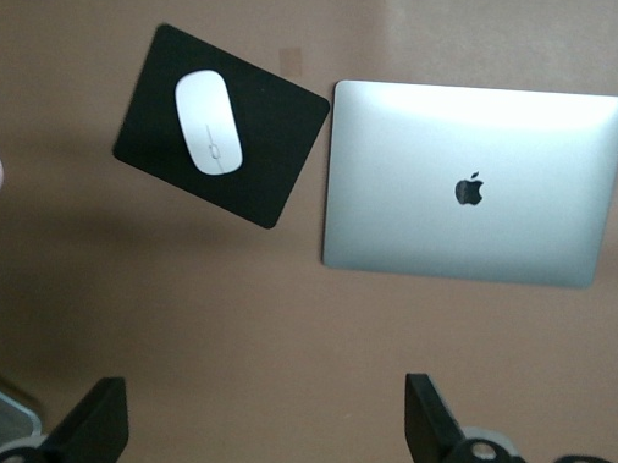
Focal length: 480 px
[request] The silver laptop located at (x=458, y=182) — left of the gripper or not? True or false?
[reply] False
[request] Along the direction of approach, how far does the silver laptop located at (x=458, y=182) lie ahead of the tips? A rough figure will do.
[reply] 35 cm
